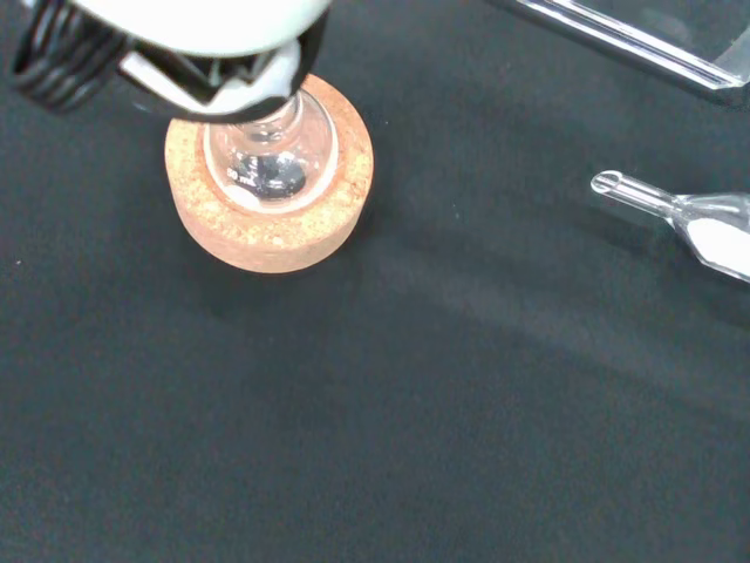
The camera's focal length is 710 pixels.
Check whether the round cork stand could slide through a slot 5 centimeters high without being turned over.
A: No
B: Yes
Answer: B
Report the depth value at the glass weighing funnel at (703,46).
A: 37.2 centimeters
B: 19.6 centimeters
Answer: A
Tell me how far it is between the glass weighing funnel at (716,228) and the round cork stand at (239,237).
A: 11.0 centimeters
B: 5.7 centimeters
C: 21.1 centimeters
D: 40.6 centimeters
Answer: C
